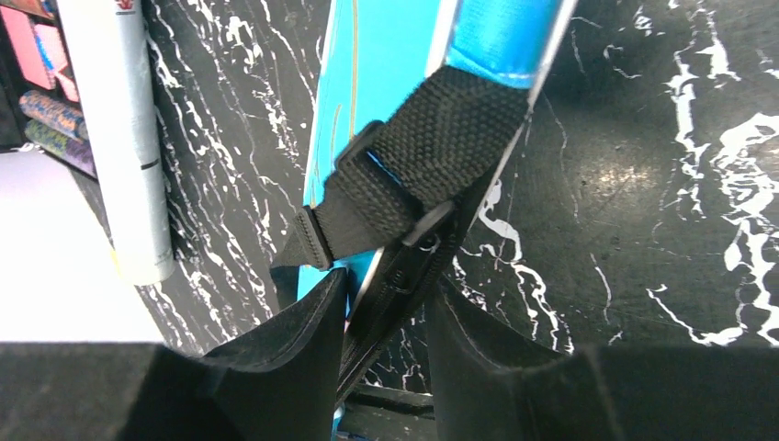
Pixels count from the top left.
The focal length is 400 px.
Operator: How far does the arm still need to advance before the fingertips are even with the white tube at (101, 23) in millimetres? No need to be exact.
Robot: 294 millimetres.
Operator: So is the white tube left of the fingers, or right of them?
Robot: Left.
